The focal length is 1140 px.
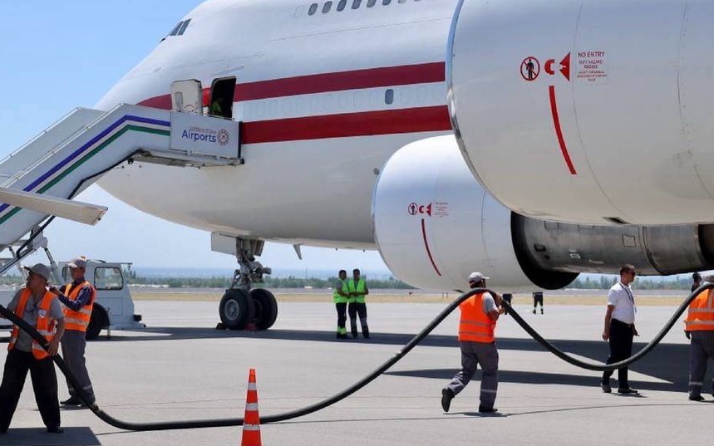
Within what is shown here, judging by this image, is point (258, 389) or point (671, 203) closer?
point (671, 203)

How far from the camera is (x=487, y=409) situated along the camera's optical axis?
12103mm

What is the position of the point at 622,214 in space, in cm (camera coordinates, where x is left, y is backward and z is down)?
(-201, -857, -6)

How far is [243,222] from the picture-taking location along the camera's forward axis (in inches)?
938

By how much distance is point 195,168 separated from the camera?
77.6 ft

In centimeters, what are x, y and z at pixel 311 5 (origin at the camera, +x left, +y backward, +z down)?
(91, -2259, -433)

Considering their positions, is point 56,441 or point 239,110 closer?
point 56,441

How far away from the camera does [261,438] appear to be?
10.1m

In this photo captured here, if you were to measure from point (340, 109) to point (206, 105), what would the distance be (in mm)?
3753

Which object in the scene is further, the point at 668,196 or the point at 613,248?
the point at 613,248

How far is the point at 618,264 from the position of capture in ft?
45.3

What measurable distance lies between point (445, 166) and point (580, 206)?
6360 mm

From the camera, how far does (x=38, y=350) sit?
35.1 feet

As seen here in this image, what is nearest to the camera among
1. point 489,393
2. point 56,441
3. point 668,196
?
point 668,196

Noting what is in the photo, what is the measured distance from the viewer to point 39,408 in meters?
10.6

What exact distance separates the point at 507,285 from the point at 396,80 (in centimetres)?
690

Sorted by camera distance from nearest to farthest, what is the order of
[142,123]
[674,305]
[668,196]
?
1. [668,196]
2. [142,123]
3. [674,305]

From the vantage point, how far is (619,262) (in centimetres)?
1373

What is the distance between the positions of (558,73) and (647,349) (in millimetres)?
7305

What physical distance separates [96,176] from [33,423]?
11.0 meters

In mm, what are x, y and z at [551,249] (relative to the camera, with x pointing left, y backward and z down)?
(-2393, -13938, 327)

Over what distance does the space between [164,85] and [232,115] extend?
211 centimetres

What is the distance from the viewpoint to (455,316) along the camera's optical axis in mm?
43795
